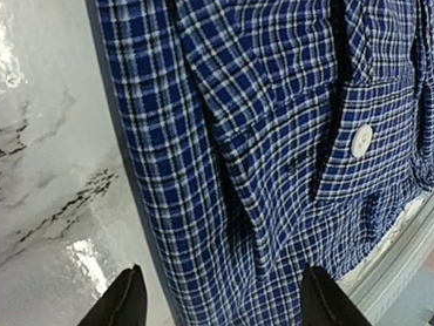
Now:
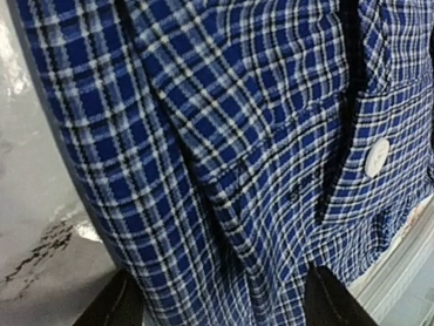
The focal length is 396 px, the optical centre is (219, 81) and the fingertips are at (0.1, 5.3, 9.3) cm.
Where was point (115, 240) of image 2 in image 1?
[146, 184]
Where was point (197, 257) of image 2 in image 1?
[210, 209]
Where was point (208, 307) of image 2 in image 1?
[215, 261]
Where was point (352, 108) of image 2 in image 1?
[340, 96]
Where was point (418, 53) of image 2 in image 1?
[397, 56]
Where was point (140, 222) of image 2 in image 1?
[168, 167]
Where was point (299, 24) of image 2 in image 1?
[297, 25]
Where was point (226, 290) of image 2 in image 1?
[230, 251]
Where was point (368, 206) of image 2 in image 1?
[355, 187]
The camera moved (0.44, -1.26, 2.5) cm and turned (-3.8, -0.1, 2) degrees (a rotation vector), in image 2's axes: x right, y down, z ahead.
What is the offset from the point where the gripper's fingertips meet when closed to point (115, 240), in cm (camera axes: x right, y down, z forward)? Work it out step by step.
In image 1: (146, 184)
Lens distortion: too large to triangulate
Depth by eye ≈ 8.0 cm
Right of the camera ≈ -2.3 cm
Down from the camera ≈ 3.5 cm
From the fingertips = (right, down, depth) - fingertips = (-2.3, 3.5, 8.0) - (0.1, 5.3, 9.3) = (-2.4, -1.8, -1.3) cm
Between the fingers? no
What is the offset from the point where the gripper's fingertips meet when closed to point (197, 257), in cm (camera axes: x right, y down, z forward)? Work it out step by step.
In image 1: (210, 209)
Lens distortion: too large to triangulate
Depth by eye ≈ 9.1 cm
Right of the camera ≈ -0.5 cm
Down from the camera ≈ 4.3 cm
From the fingertips = (right, down, depth) - fingertips = (-0.5, 4.3, 9.1) - (0.1, 5.3, 9.3) = (-0.6, -1.0, -0.2) cm
Between the fingers? maybe
